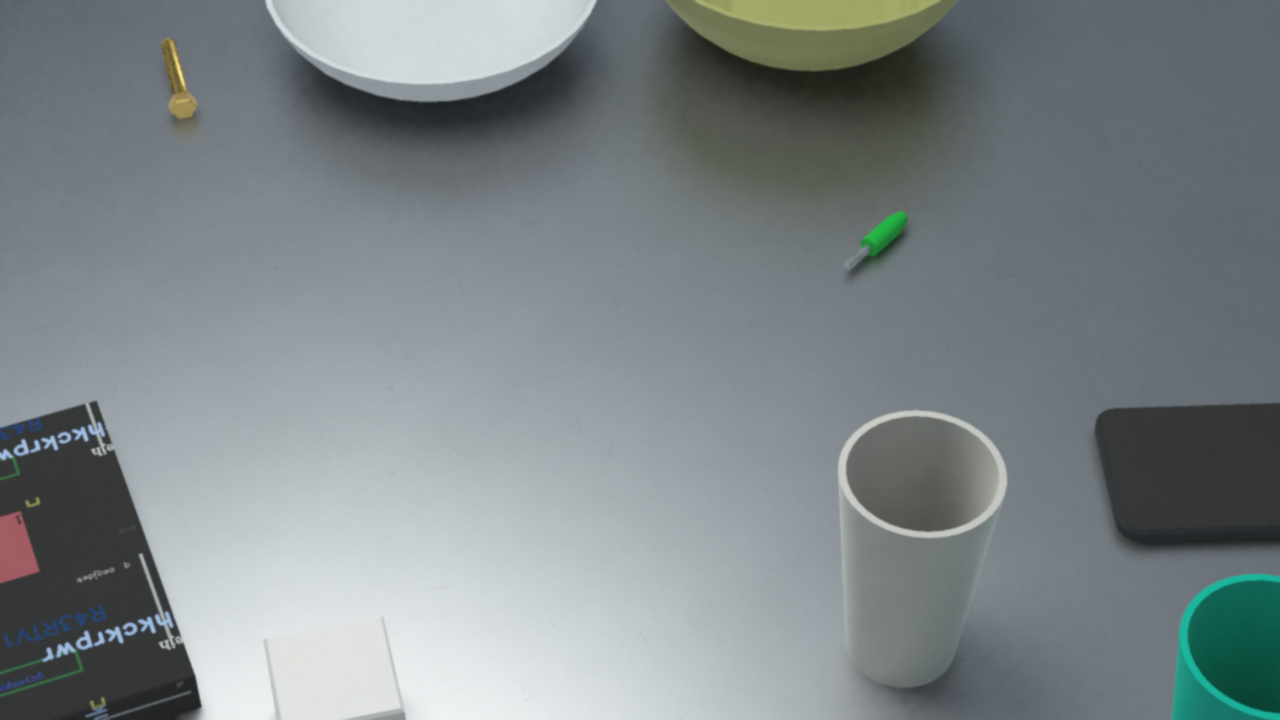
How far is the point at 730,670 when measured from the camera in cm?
108.3

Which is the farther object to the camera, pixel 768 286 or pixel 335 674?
pixel 768 286

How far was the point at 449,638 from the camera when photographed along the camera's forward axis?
1.094m

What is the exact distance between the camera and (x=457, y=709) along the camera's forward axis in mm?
1069

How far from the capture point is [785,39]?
4.211 ft

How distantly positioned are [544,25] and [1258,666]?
548 millimetres

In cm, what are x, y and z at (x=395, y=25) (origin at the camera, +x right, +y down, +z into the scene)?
(-13.1, -18.0, 137.3)

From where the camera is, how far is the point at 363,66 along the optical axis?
1.348 m

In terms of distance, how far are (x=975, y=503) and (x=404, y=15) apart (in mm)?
492

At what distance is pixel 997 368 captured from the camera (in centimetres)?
120.6

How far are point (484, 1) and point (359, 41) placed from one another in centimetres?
7.4

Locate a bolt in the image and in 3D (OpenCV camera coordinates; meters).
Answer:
[180, 96], at (-0.237, -0.136, 1.319)

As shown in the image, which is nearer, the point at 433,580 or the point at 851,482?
the point at 851,482

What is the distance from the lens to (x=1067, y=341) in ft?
3.996

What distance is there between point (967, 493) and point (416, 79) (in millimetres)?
437

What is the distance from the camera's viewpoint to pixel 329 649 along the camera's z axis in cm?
102.9

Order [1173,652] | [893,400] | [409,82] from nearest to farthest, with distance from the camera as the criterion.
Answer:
[1173,652], [893,400], [409,82]

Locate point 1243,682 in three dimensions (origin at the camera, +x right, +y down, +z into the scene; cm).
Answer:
(24.2, 12.9, 102.2)
